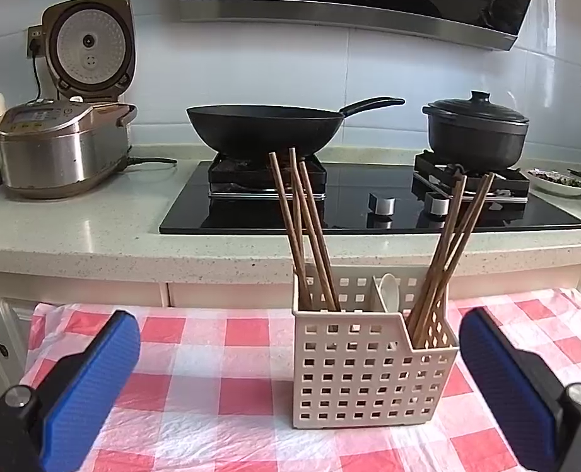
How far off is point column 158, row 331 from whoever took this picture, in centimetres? 48.8
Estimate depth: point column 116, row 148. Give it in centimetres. 77.8
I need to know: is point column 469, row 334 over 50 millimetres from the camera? yep
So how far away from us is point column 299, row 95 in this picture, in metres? 0.995
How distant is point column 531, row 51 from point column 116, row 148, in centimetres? 124.6
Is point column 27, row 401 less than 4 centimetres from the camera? nope
